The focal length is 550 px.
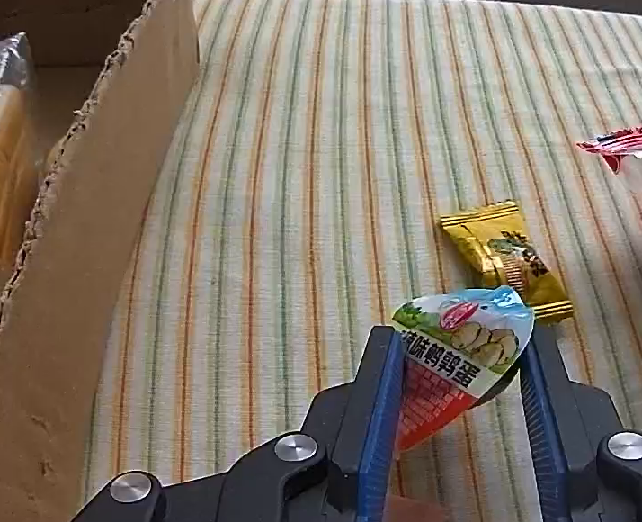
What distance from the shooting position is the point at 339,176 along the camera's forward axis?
18.3cm

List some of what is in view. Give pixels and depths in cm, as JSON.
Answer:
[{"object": "cardboard box", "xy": [57, 250], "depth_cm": 10.8}, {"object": "small egg snack packet", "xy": [462, 363], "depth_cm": 11.4}, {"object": "yellow candy", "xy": [505, 260], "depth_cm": 15.0}]

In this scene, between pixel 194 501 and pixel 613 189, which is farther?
pixel 613 189

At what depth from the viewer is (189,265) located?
16.7 cm

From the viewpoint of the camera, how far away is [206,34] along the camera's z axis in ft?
0.743

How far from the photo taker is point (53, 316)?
0.109 m

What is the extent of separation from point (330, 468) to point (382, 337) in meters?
0.041

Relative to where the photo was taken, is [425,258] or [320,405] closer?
[320,405]

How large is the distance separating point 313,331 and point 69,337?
6.7cm

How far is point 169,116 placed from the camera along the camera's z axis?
18.4 cm

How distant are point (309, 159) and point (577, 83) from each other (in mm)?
120

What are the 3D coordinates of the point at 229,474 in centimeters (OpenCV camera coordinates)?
(-1.5, 3.3, 8.1)

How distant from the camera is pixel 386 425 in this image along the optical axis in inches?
3.66

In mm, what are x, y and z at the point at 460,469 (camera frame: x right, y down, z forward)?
(33, 54, 131)

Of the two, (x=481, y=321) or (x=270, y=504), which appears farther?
(x=481, y=321)

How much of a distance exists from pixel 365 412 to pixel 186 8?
0.154 m

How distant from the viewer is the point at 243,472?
0.081 meters

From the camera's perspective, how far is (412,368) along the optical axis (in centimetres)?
11.7
